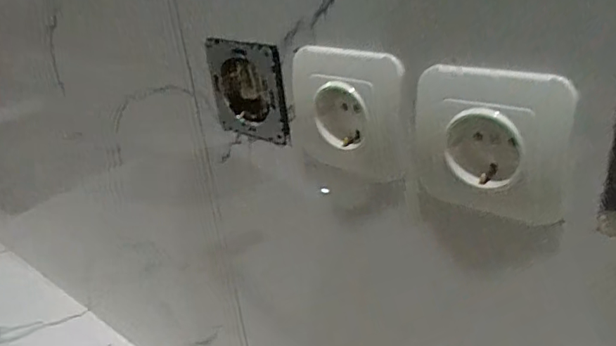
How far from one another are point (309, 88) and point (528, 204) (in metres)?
0.146

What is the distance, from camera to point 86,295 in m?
1.089

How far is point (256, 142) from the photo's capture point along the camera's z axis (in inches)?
15.67

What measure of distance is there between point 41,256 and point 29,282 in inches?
7.30

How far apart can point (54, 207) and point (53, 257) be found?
11.6cm

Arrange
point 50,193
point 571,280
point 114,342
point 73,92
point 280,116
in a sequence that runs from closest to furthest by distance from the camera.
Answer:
1. point 571,280
2. point 280,116
3. point 114,342
4. point 73,92
5. point 50,193

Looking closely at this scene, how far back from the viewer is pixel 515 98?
24.1 cm

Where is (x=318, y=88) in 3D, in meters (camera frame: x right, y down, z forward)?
(0.007, -0.051, 0.314)

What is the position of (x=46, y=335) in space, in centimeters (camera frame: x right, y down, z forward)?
(-44.4, 27.7, 88.2)

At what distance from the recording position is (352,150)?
1.080 ft

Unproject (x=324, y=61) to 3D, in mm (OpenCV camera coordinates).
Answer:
(10, -66, 306)

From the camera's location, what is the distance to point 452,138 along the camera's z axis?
0.283 m

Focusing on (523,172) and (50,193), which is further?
(50,193)

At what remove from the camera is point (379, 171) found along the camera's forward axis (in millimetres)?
333

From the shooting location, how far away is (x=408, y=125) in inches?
11.67

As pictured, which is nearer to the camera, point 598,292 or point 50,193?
point 598,292

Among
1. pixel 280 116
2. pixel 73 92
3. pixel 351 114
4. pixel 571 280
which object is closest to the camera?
pixel 571 280

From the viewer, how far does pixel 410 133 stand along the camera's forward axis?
29.7 centimetres

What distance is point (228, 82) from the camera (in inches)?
15.64

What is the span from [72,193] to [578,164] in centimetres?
115.6

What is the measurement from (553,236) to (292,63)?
7.14 inches

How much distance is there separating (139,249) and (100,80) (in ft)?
1.317

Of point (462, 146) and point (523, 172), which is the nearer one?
point (523, 172)
